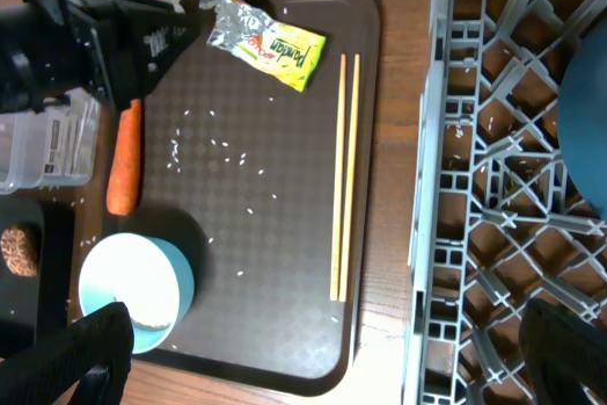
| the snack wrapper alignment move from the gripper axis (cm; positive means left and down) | +5.7, -5.0 |
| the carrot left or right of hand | left |
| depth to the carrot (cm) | 40.6 |
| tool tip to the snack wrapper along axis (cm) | 33.7 |
